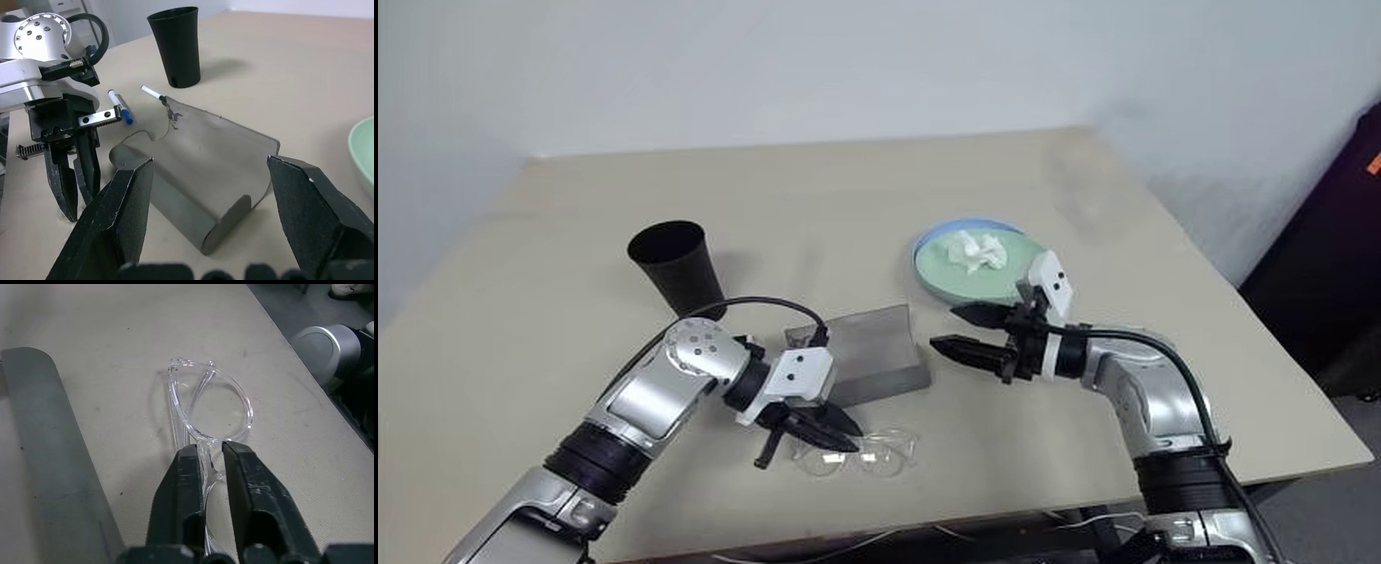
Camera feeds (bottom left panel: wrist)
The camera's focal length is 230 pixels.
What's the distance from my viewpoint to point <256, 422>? The camera is separated from point <256, 422> by 5.6 in.
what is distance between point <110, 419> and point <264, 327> Taking depth into account, point <110, 419> and point <264, 327> are 5.4 in apart.
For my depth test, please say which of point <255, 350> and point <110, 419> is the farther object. Measured from the camera, the farther of point <255, 350> and point <110, 419> is point <255, 350>.
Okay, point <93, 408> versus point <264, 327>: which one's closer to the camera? Looking at point <93, 408> and point <264, 327>, the camera sits closer to point <93, 408>.
